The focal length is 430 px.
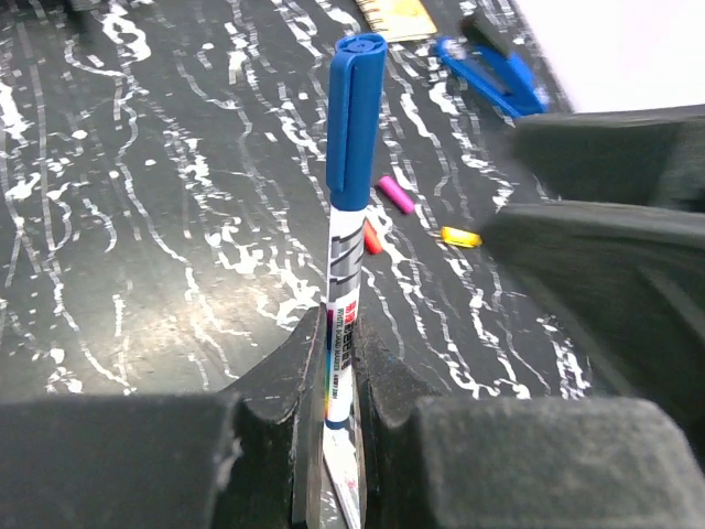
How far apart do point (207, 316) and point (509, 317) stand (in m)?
0.293

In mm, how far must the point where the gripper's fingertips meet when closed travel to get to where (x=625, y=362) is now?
84

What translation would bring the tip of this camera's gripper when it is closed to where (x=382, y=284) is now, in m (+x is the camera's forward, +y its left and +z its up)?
(0.229, -0.035, 0.004)

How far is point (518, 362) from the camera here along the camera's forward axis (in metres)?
0.424

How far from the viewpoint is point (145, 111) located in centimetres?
32.8

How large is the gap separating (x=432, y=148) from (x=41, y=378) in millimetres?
389

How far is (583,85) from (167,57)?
570mm

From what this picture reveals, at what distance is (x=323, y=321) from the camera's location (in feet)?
0.446

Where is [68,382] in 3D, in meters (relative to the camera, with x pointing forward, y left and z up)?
(0.259, 0.167, -0.070)

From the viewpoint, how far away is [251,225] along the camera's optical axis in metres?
0.341

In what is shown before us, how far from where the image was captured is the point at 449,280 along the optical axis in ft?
1.358

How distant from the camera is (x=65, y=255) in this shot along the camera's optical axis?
0.910 feet

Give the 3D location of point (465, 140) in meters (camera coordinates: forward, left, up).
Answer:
(0.481, -0.134, 0.141)

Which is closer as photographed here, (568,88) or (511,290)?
(511,290)

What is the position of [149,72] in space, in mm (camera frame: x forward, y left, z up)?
(338, 155, 154)

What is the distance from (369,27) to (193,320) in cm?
36.4

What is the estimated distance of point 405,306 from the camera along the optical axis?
383 millimetres

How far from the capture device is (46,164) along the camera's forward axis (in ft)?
0.943

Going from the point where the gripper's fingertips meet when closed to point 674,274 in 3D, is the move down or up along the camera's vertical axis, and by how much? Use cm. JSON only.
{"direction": "up", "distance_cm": 1.7}

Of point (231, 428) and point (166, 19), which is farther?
point (166, 19)

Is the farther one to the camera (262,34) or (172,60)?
(262,34)

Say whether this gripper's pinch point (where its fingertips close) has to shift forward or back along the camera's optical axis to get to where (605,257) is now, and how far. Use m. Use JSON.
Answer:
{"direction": "back", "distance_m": 0.055}

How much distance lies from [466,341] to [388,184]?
0.163 meters

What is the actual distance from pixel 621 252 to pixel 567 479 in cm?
7.8

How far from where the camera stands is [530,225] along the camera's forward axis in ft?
0.324

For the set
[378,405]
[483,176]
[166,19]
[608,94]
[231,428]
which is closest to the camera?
[231,428]

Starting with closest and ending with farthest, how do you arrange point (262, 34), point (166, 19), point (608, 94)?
point (166, 19)
point (262, 34)
point (608, 94)
